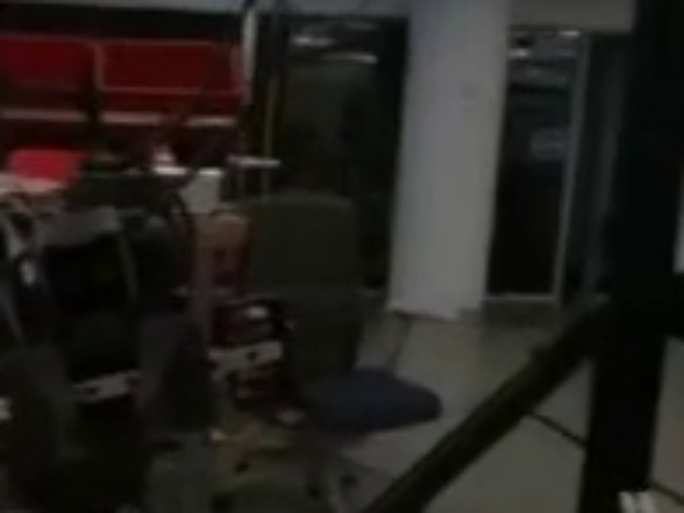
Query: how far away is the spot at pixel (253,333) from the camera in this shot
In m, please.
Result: 0.588 m
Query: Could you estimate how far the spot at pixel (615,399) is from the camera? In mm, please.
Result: 793 mm
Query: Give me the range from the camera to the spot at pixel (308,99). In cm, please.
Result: 537.2 cm
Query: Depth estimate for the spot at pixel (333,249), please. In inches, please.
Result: 143.7 in
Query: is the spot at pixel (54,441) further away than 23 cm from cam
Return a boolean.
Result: true
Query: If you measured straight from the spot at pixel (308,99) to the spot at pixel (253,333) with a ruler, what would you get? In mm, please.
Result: 4845 mm
